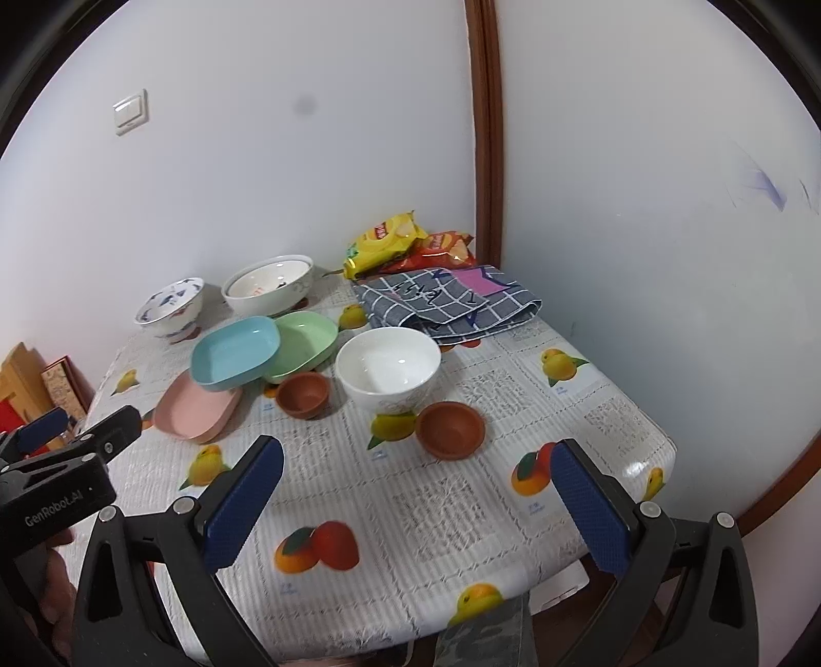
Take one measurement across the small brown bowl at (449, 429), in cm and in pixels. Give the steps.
Real span ≈ 7.3 cm
Edges: (415, 430), (485, 430)
Apparent span = 485 - 415 = 70 px
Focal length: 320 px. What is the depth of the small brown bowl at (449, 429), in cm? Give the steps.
Distance = focal length * real span / apparent span = 320 * 7.3 / 70 = 33.4 cm
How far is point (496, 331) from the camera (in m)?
0.485
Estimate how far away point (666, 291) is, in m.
0.375
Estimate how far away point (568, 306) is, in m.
0.615
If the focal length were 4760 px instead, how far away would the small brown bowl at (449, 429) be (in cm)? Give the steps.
Distance = focal length * real span / apparent span = 4760 * 7.3 / 70 = 496.4 cm
